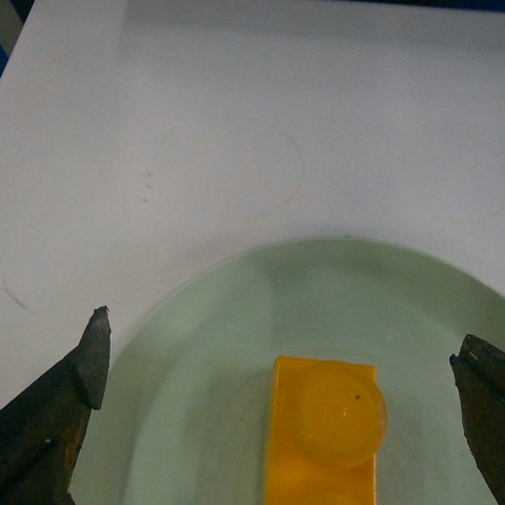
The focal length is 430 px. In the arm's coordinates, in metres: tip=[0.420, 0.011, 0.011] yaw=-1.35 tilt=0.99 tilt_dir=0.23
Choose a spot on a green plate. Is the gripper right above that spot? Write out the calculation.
Green plate: pixel (201, 348)
Where the gripper would land: (272, 397)
Offset right in the image ≈ -0.027 m
Offset up in the image ≈ 0.018 m
Image right, in the arm's axes = (cos(yaw), sin(yaw)) = (cos(-1.35), sin(-1.35)) = (0.219, -0.976)
Image up, in the arm's axes = (-sin(yaw), cos(yaw)) = (0.976, 0.219)
Move = offset right × image right + offset up × image up = -0.027 × (0.219, -0.976) + 0.018 × (0.976, 0.219) = (0.012, 0.030) m
Target = tip + move = (0.420, 0.011) + (0.012, 0.030) = (0.432, 0.041) m
Length of the move = √(0.012² + 0.030²) = 0.032 m
Lined up (within 0.02 m)? 0.032 ≥ 0.02, so no
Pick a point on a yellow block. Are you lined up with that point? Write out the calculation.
Yellow block: pixel (325, 443)
Where the gripper would land: (272, 397)
Offset right in the image ≈ 0.011 m
Offset up in the image ≈ -0.019 m
Image right, in the arm's axes = (cos(yaw), sin(yaw)) = (cos(-1.35), sin(-1.35)) = (0.219, -0.976)
Image up, in the arm's axes = (-sin(yaw), cos(yaw)) = (0.976, 0.219)
Move = offset right × image right + offset up × image up = 0.011 × (0.219, -0.976) + (-0.019) × (0.976, 0.219) = (-0.016, -0.015) m
Target = tip + move = (0.420, 0.011) + (-0.016, -0.015) = (0.404, -0.004) m
Length of the move = √((-0.016)² + (-0.015)²) = 0.022 m
Lined up (within 0.02 m)? 0.022 ≥ 0.02, so no
